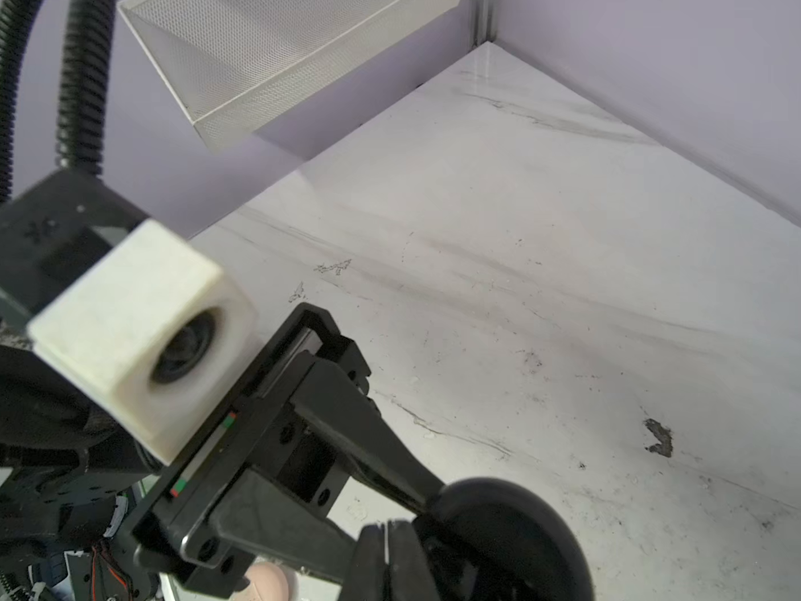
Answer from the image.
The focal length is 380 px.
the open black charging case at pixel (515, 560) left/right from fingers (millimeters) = right: 33
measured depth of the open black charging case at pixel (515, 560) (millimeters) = 97
